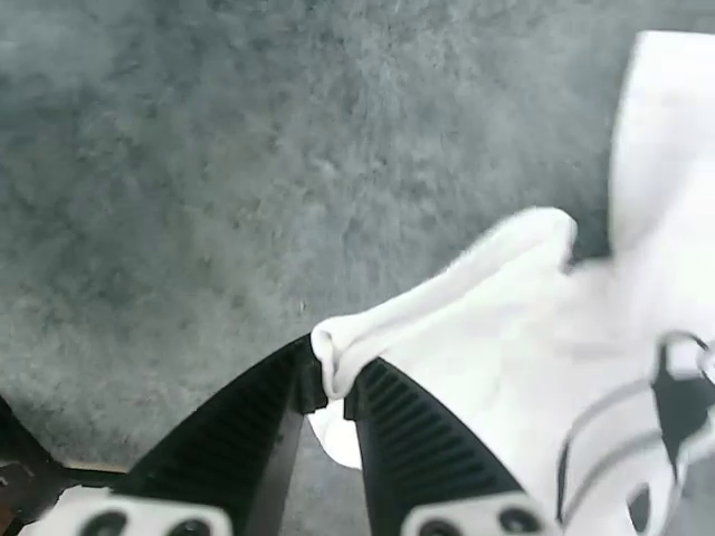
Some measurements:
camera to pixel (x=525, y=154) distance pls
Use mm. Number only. 196
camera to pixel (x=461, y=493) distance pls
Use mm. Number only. 83
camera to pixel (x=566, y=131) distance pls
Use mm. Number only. 192
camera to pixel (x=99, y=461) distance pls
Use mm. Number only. 259
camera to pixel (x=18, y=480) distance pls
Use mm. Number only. 257
